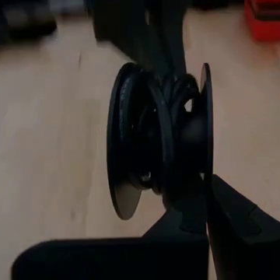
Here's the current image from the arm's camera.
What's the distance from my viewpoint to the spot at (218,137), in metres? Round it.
Looks like 0.29 metres.

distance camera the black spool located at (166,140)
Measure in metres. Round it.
0.10 metres.

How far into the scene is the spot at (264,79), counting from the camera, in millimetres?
329 millimetres or so.

